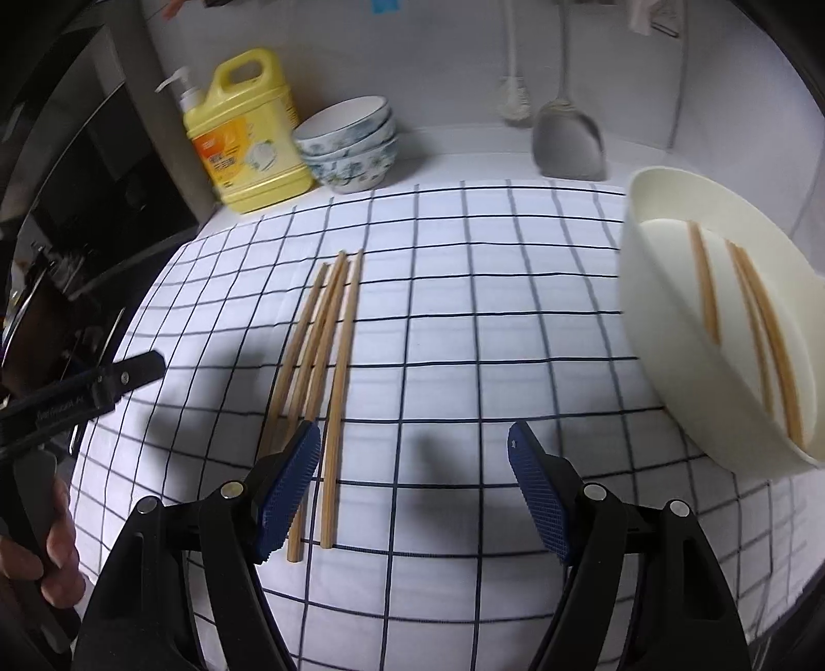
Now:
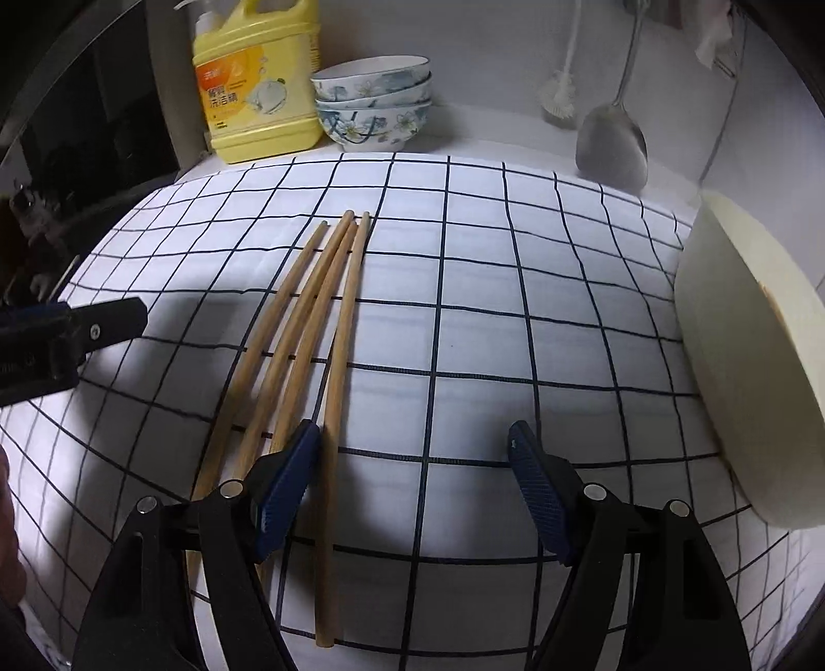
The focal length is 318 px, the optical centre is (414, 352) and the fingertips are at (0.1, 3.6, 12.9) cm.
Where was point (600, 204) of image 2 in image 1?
[552, 200]
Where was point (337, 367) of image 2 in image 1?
[341, 371]
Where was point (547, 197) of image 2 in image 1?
[502, 205]
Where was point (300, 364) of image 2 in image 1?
[317, 373]
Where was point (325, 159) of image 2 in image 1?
[319, 205]
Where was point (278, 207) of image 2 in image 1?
[289, 253]
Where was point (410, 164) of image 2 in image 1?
[386, 199]
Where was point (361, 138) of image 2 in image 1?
[345, 181]
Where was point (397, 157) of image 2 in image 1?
[375, 194]
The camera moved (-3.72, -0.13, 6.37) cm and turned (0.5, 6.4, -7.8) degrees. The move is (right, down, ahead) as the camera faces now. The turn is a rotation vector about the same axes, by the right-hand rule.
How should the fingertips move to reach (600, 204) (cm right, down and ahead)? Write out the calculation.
In image 1: (552, 200)
Lens distortion: too large to triangulate
Depth ≈ 22.3 cm
Right of the camera ≈ 16.5 cm
Down from the camera ≈ -13.0 cm
From the fingertips = (right, down, depth) − fingertips = (16.5, -13.0, 22.3) − (0.1, 3.6, 12.9) = (16.4, -16.6, 9.4) cm
Between the fingers? no
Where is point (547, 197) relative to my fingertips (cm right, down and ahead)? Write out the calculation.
In image 1: (502, 205)
Lens distortion: too large to triangulate
Depth ≈ 22.3 cm
Right of the camera ≈ 11.0 cm
Down from the camera ≈ -12.7 cm
From the fingertips = (right, down, depth) − fingertips = (11.0, -12.7, 22.3) − (0.1, 3.6, 12.9) = (10.9, -16.3, 9.4) cm
Between the fingers? no
